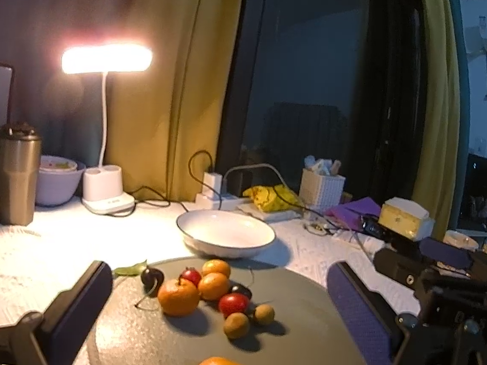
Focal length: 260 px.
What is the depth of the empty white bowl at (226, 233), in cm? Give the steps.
True span ≈ 16.9 cm
Opposite edges: (178, 228), (274, 240)
Span in the image = √((274 − 178)² + (240 − 228)²) = 97 px
Distance = focal length × true span ÷ span in the image = 260 × 16.9 ÷ 97 = 45.3 cm
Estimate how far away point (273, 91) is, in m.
0.744
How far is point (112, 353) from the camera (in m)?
0.184
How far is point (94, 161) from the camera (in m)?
0.521
